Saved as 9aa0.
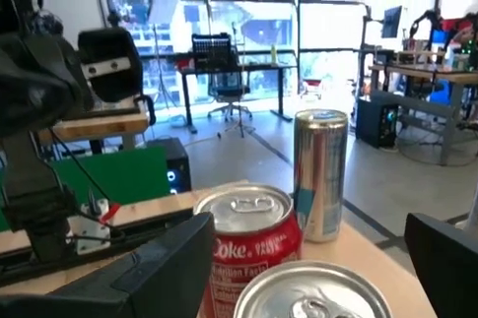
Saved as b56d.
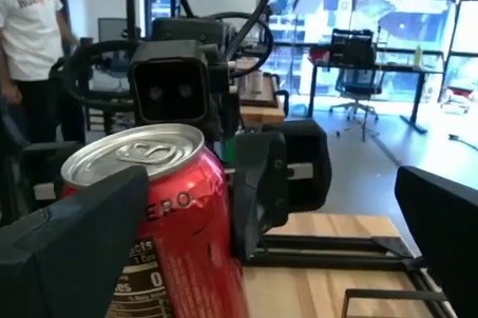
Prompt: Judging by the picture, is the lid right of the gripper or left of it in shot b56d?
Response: left

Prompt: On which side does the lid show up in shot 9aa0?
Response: right

